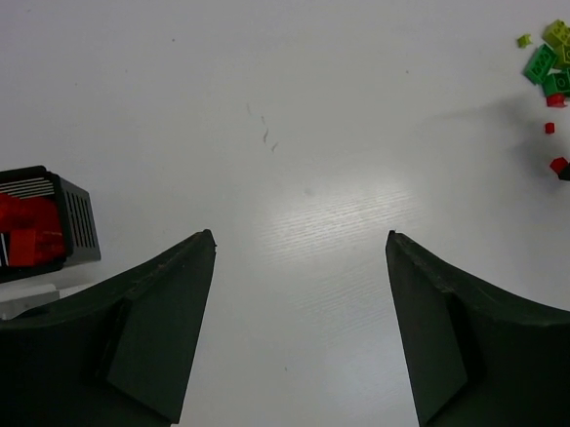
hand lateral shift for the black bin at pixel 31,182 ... Left: 23cm.
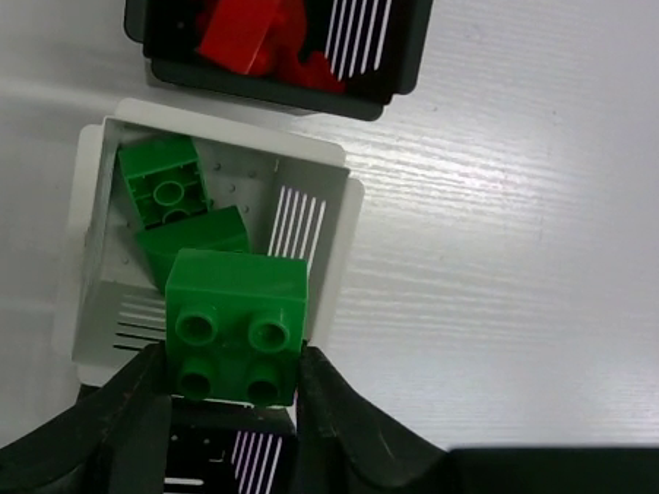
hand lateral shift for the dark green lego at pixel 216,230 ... Left: 1cm.
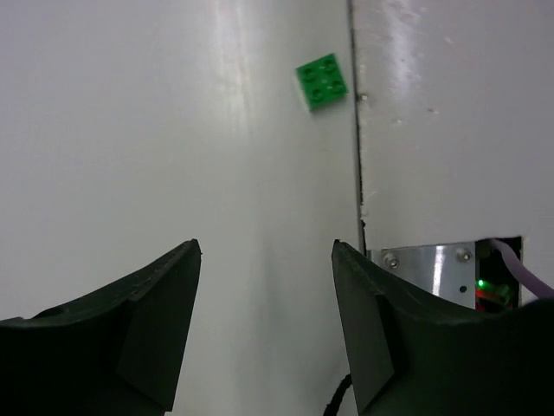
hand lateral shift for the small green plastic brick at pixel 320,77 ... Right: 4cm.
